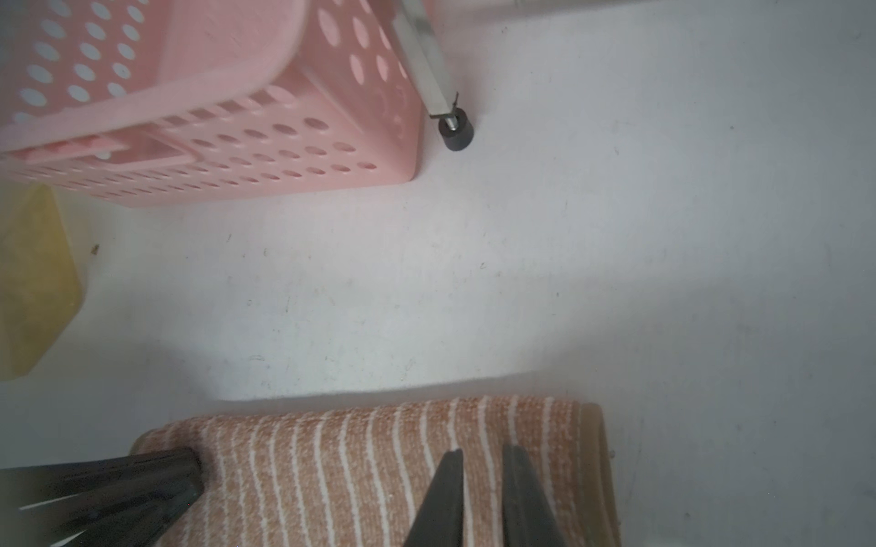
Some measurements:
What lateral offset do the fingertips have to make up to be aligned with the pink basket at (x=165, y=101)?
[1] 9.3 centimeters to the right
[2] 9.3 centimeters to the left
[2]
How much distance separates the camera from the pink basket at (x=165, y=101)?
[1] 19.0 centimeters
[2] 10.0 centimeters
[2]
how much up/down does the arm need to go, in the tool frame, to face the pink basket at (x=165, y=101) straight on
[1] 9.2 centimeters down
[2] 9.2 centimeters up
[2]
